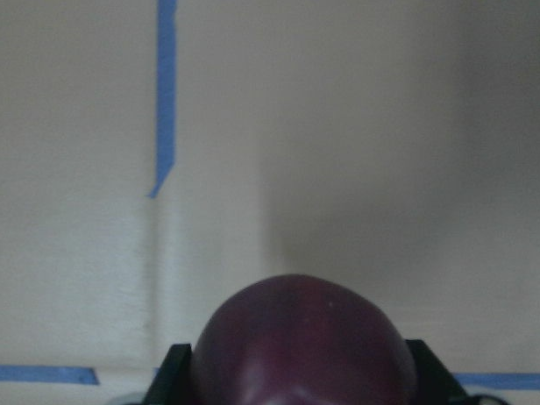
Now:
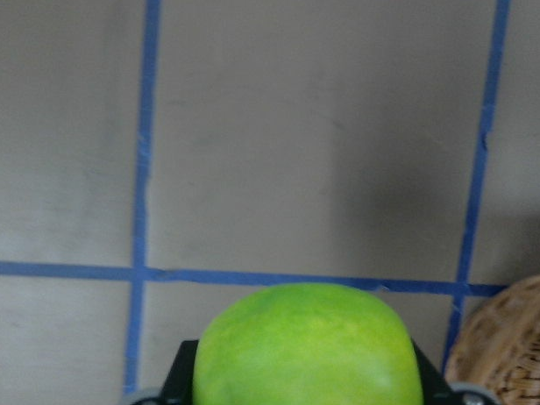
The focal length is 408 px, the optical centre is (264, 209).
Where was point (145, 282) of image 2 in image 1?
out of view
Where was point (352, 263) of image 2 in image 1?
out of view
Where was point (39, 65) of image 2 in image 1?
[510, 128]
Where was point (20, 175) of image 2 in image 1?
[479, 266]
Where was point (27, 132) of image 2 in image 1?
[491, 213]
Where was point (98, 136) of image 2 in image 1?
out of view
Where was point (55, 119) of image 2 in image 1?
[526, 194]
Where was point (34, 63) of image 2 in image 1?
[505, 126]
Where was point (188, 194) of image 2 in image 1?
out of view
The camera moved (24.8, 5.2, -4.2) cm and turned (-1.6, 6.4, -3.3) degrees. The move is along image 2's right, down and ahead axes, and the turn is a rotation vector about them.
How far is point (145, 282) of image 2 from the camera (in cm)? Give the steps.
In image 1: out of view, so can't triangulate
Estimated depth ≈ 28.5 cm
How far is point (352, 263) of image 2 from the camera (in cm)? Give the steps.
In image 1: out of view, so can't triangulate
Estimated depth ≈ 29.7 cm
